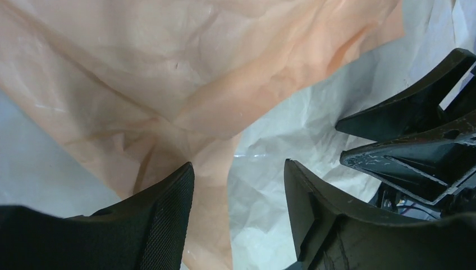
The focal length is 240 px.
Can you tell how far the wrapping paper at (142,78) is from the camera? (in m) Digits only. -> 0.126
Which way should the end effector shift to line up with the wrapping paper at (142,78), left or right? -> left
